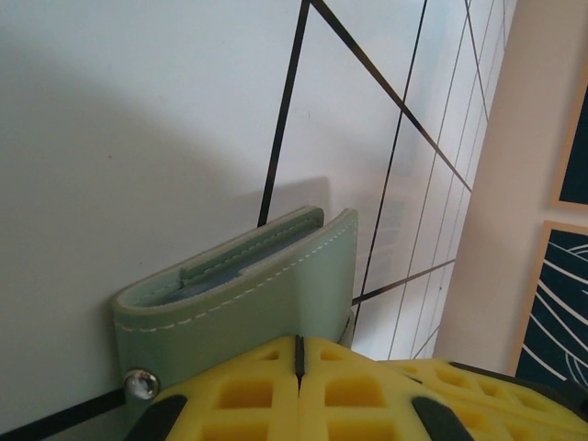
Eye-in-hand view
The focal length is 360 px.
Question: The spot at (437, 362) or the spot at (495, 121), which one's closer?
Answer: The spot at (437, 362)

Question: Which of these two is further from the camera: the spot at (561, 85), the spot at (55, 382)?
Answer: The spot at (561, 85)

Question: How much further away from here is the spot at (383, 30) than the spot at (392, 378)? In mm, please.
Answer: 73 mm

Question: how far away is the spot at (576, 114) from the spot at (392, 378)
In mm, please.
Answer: 608 mm

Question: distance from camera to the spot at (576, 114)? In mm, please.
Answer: 507 mm

